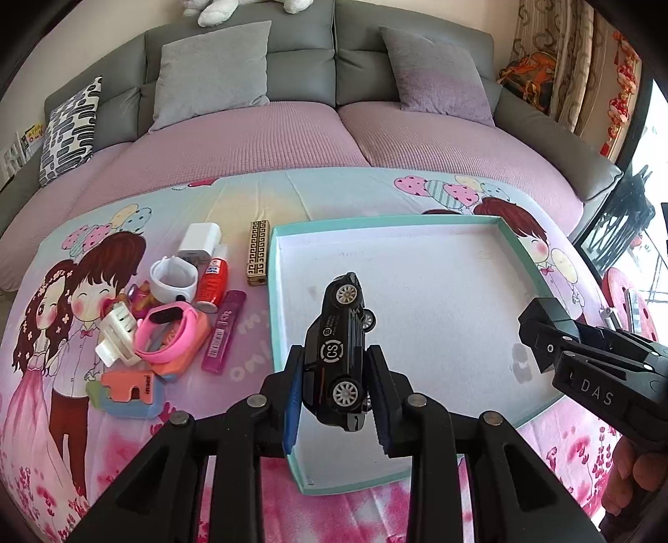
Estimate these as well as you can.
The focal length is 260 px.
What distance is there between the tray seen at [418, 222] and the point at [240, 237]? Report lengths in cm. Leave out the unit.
20.4
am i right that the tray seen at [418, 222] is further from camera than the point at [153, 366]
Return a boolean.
true
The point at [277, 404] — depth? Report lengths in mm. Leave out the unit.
73
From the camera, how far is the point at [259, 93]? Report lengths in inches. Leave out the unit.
23.8
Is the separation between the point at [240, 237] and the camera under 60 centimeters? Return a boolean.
true
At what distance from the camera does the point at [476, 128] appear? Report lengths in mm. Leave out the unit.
621
